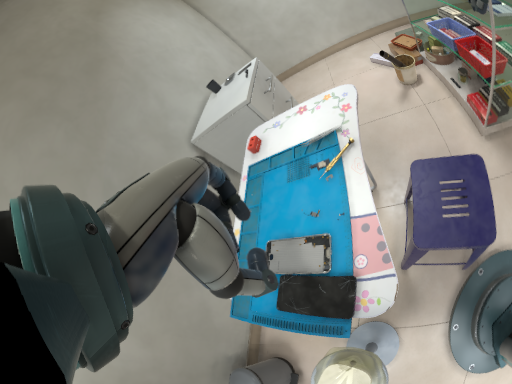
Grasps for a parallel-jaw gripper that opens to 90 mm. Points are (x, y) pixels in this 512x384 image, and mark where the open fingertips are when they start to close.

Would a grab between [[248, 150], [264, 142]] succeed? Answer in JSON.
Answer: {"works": true}

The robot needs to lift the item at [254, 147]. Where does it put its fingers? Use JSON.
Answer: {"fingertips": [[254, 155], [262, 136]]}

